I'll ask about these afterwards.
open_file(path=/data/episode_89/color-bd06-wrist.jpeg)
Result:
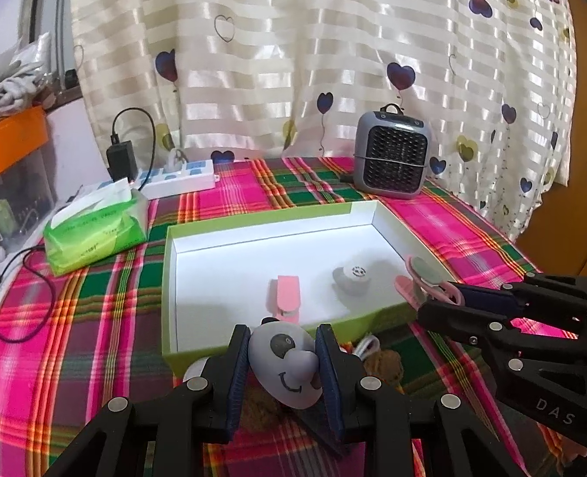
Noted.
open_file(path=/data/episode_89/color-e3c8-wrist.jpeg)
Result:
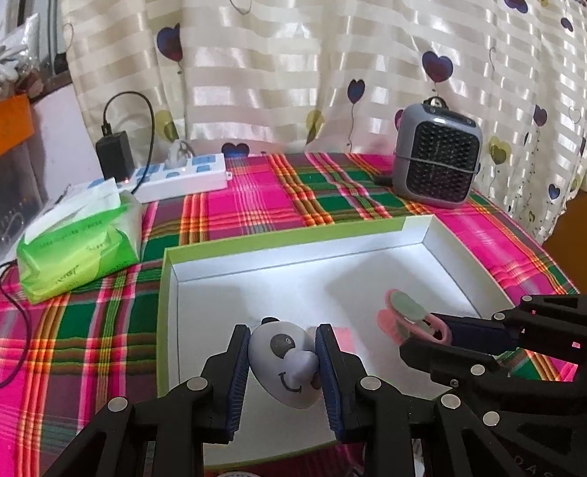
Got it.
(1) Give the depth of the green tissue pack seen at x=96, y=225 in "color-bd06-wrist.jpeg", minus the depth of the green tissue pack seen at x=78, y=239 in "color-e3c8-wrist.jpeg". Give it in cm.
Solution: 6.2 cm.
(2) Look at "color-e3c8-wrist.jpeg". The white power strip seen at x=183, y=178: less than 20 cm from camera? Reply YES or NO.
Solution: NO.
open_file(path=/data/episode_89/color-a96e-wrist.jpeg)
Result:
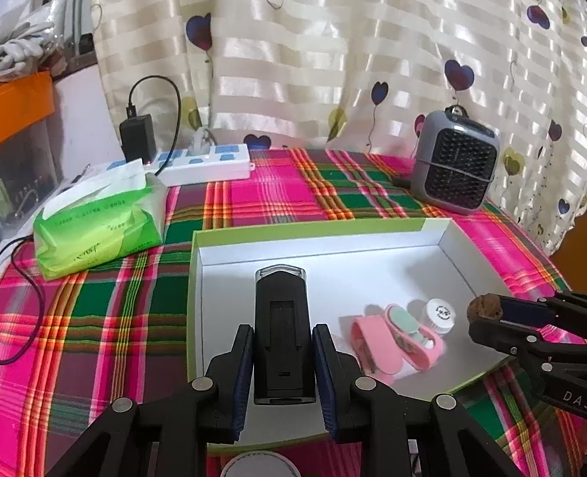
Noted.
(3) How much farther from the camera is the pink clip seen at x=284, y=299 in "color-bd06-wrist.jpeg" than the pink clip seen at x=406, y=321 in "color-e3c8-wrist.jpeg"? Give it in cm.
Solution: 7.0 cm.
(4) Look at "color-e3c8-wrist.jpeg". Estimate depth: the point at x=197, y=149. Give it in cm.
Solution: About 40.3 cm.
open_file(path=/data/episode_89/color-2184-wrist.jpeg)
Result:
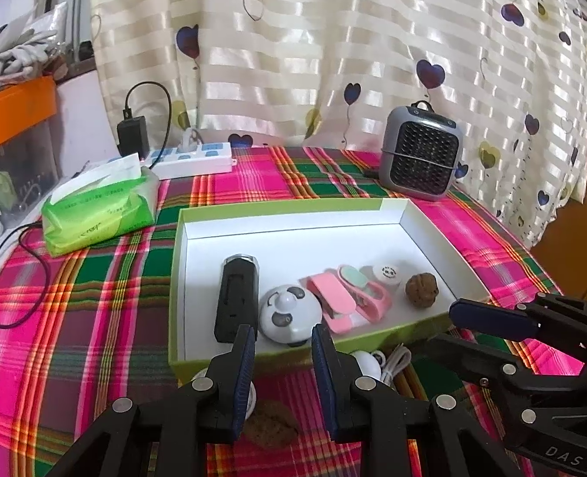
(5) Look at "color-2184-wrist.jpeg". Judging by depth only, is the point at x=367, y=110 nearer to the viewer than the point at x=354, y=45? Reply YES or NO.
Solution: NO.
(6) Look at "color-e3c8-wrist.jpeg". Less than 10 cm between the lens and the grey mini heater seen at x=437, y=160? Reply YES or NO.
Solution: NO.
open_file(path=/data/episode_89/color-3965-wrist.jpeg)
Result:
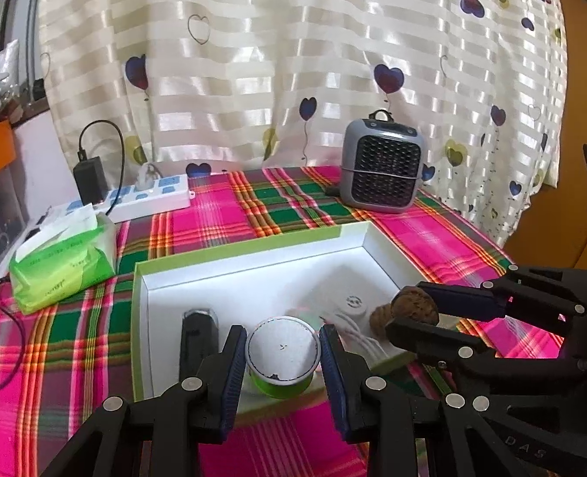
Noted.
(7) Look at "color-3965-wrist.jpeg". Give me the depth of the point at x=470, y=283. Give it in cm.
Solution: About 27.1 cm.
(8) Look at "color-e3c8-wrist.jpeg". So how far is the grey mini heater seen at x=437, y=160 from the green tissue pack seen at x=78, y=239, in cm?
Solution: About 40.6 cm.
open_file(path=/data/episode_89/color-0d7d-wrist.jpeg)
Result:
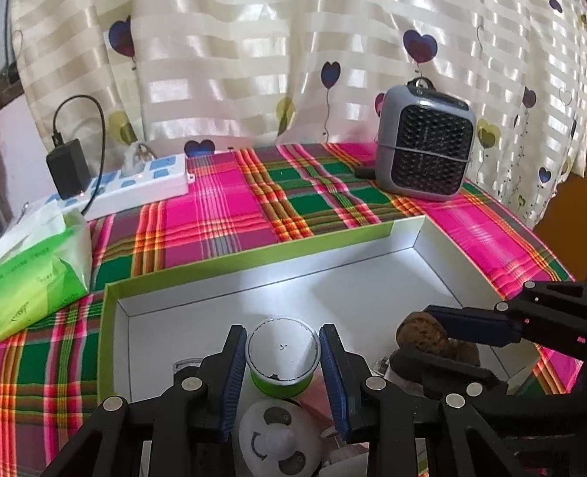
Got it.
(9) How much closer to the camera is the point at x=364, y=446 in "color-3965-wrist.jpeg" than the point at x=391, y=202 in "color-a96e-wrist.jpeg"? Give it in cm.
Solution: 19.9 cm.
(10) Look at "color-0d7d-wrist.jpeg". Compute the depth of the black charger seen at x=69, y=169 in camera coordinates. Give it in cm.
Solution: About 22.7 cm.
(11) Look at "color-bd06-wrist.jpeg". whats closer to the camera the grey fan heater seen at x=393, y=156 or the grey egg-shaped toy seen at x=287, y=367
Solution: The grey egg-shaped toy.
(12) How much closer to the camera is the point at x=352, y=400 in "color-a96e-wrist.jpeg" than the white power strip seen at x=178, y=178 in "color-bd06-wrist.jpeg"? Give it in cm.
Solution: 31.5 cm.
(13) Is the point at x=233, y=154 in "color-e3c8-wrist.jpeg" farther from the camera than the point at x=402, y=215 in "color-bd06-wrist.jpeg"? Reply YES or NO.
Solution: YES.
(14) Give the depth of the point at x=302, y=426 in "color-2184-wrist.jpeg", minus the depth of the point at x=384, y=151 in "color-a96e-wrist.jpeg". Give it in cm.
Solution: -35.8 cm.
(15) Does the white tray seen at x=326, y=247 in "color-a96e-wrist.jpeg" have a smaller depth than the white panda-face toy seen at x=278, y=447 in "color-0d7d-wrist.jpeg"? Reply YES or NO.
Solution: NO.
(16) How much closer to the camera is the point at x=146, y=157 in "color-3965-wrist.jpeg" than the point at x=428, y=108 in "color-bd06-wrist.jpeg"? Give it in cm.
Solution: 9.4 cm.
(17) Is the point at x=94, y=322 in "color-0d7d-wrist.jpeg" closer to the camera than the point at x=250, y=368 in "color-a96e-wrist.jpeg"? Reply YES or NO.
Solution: NO.
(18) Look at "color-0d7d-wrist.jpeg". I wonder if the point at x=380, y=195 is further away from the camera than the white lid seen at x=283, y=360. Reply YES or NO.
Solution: YES.
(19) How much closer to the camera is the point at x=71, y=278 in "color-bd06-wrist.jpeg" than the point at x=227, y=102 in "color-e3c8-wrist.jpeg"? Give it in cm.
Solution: 13.2 cm.
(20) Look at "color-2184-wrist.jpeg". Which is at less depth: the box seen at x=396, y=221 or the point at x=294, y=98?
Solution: The box seen at x=396, y=221.
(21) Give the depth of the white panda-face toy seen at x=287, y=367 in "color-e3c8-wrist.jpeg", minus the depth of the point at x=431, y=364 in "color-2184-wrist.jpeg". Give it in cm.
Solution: -6.4 cm.
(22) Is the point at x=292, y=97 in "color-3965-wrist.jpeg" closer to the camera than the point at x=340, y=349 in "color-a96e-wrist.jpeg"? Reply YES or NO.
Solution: NO.
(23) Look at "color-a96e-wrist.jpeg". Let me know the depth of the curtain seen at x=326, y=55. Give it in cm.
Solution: About 35.1 cm.
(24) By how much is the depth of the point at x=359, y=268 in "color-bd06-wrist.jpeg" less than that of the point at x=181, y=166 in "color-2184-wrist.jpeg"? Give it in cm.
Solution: 11.8 cm.
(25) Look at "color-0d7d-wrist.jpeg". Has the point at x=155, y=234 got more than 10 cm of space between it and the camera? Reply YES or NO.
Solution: YES.
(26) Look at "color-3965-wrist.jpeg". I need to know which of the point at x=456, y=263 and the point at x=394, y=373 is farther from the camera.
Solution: The point at x=456, y=263.
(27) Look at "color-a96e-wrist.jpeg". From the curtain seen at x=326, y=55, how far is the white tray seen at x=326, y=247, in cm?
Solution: About 32.4 cm.
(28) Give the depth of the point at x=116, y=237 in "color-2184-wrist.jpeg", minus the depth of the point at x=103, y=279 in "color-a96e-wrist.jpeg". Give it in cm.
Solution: 5.3 cm.
